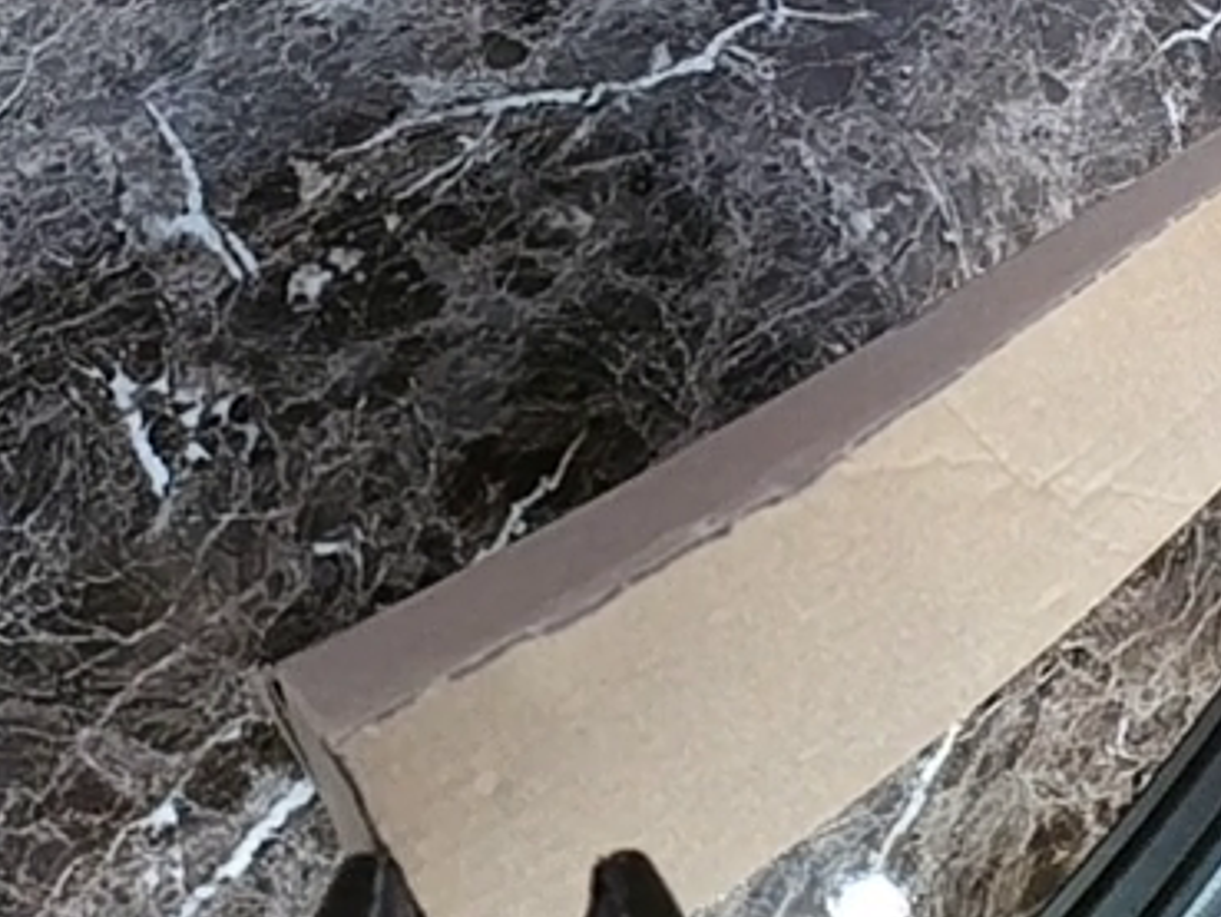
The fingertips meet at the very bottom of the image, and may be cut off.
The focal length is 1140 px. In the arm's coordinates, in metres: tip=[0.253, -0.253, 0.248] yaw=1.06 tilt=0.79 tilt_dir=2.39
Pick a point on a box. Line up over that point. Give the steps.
Box: pixel (878, 590)
Spot straight below the gripper: (417, 832)
Gap right in the image: about 0.072 m
Gap up in the image: about 0.033 m
Image right, in the arm's axes = (cos(yaw), sin(yaw)) = (cos(1.06), sin(1.06)) = (0.489, 0.872)
Image up, in the arm's axes = (-sin(yaw), cos(yaw)) = (-0.872, 0.489)
Move = gap right * image right + gap up * image up = 0.072 * (0.489, 0.872) + 0.033 * (-0.872, 0.489) = (0.006, 0.079) m
Goal = tip + move = (0.253, -0.253) + (0.006, 0.079) = (0.259, -0.174) m
Length of the move = sqrt(0.006^2 + 0.079^2) = 0.079 m
Already lined up (within 0.02 m)? 0.079 >= 0.02, so no
